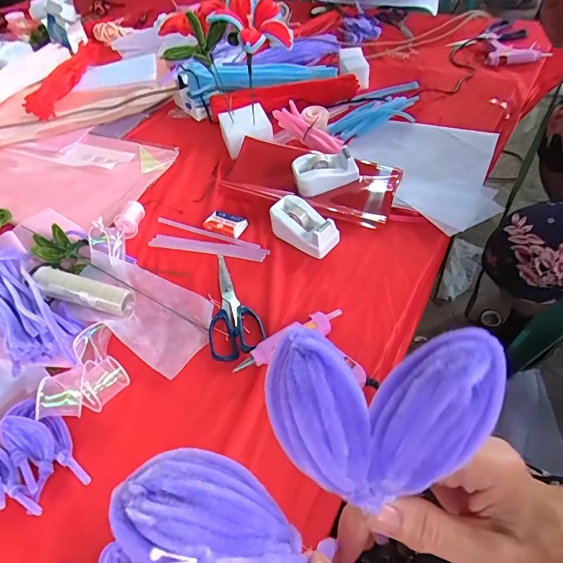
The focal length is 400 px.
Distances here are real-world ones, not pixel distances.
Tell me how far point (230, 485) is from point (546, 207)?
607 mm

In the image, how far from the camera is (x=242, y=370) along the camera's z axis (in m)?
0.46

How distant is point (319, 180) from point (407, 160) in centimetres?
14.9

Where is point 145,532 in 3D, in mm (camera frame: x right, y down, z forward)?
(-43, 80, 128)

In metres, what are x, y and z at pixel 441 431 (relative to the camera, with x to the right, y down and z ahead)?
(0.054, 0.051, 0.135)

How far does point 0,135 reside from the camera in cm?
86.1

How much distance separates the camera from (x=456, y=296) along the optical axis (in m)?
1.06

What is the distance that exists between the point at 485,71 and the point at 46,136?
0.92 m

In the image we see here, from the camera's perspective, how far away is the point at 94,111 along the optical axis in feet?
2.93

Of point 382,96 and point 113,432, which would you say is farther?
point 382,96

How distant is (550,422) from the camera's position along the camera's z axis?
87.1cm

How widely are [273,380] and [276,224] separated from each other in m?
0.44

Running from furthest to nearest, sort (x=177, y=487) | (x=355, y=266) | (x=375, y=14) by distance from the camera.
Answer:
(x=375, y=14)
(x=355, y=266)
(x=177, y=487)

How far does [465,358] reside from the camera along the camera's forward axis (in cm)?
13.7

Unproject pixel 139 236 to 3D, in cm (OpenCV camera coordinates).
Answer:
(-22.7, -7.1, 64.2)

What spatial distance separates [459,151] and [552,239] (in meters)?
0.22

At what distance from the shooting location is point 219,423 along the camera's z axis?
429mm

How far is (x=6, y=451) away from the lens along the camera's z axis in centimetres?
42.5

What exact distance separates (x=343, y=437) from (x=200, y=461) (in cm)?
5.3

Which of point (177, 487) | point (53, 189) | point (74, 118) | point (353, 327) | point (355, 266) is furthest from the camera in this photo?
point (74, 118)

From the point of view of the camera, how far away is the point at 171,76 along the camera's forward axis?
2.936 feet

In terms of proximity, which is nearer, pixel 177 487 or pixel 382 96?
pixel 177 487

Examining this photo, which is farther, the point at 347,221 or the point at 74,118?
the point at 74,118
